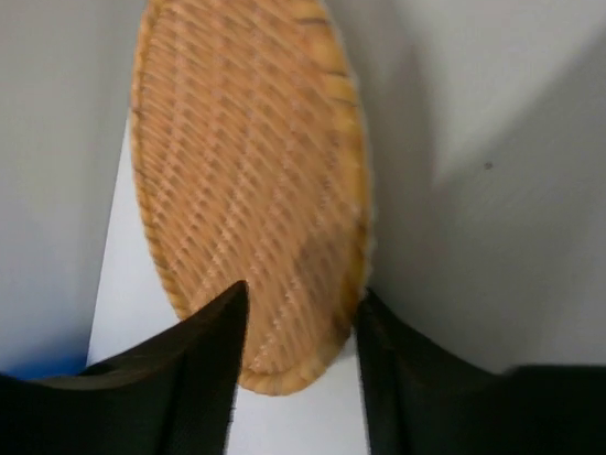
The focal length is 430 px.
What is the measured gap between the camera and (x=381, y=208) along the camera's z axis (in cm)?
13.6

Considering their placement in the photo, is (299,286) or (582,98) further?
(299,286)

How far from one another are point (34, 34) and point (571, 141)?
0.300 metres

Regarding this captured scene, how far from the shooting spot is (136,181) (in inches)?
10.05

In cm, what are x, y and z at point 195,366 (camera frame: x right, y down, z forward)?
(-2.0, 2.6, 8.2)

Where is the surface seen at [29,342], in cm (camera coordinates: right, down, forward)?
(-36.2, 15.2, 57.5)

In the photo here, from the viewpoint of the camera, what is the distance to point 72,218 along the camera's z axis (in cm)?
42.0

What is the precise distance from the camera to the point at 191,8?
0.180 meters

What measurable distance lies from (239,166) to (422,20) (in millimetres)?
90

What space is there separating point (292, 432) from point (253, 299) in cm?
7.3

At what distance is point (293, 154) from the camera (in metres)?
0.148

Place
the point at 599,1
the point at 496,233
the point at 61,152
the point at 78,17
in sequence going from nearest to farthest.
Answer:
the point at 599,1 → the point at 496,233 → the point at 78,17 → the point at 61,152

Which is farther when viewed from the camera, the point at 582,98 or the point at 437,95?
the point at 437,95

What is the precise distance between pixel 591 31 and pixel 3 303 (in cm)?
56.3

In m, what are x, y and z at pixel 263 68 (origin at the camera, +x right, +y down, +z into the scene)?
(-0.014, -0.055, 0.152)

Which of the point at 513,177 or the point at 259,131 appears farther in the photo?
the point at 259,131

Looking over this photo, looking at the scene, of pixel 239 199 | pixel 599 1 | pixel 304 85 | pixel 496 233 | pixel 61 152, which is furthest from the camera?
pixel 61 152

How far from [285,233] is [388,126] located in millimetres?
54

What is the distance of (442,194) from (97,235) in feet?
1.401

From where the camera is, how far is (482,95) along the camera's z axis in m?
0.104

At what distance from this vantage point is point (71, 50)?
286mm

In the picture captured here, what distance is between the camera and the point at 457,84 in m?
0.108

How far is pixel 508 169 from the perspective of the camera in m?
0.102
